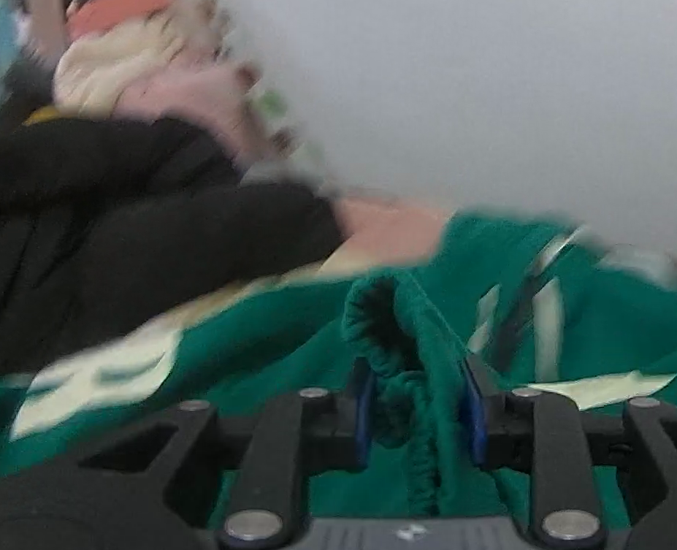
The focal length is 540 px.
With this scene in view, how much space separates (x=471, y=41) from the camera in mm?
1442

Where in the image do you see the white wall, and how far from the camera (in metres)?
[552,44], 1.326 metres

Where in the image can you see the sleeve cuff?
[388, 329]

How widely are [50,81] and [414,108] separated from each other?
120.2cm

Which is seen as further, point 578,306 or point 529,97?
point 529,97

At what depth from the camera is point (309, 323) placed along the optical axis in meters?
0.553

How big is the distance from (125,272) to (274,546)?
617mm

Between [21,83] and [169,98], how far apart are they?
52.1cm

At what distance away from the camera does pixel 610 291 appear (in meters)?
0.545

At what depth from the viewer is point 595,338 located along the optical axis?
1.692ft

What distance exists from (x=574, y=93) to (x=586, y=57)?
11.3 cm

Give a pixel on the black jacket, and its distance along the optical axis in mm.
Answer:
[77, 248], 647 mm

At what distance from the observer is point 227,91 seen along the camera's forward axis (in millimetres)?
1742

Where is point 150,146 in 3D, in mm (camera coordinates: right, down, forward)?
(-310, -203, 839)

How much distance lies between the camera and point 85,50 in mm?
1583

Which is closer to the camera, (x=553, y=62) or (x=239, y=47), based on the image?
(x=553, y=62)

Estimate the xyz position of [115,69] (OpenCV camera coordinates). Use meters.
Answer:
(-0.729, -0.633, 1.552)

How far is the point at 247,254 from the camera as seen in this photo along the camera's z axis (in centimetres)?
67.3

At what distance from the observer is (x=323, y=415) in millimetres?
101

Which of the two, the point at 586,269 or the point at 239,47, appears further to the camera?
the point at 239,47
